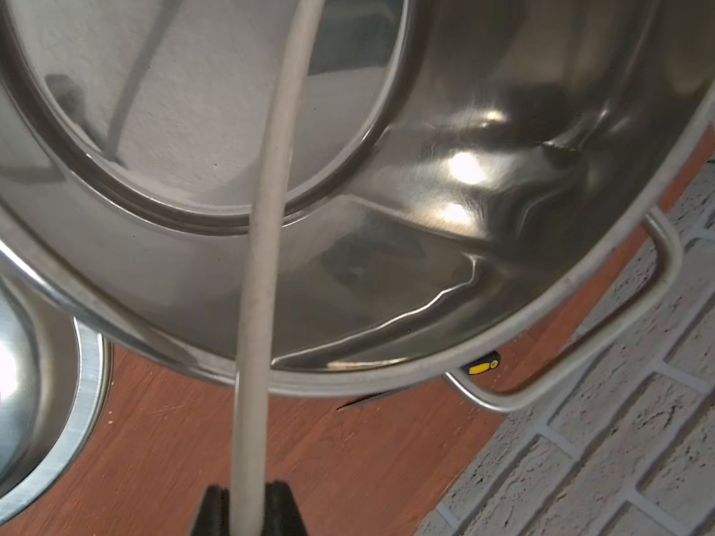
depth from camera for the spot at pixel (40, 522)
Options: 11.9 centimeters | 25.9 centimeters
25.9 centimeters
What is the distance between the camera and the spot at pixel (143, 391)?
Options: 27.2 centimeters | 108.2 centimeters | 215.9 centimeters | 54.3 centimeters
27.2 centimeters
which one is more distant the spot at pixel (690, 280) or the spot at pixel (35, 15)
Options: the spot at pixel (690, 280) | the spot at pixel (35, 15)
the spot at pixel (690, 280)
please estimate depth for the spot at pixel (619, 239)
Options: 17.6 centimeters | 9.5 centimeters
17.6 centimeters
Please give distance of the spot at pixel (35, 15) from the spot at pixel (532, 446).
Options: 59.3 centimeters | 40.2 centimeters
59.3 centimeters
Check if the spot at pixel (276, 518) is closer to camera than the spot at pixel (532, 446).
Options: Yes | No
Yes
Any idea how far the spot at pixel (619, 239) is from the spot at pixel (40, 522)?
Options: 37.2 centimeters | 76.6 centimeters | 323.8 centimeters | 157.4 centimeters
37.2 centimeters
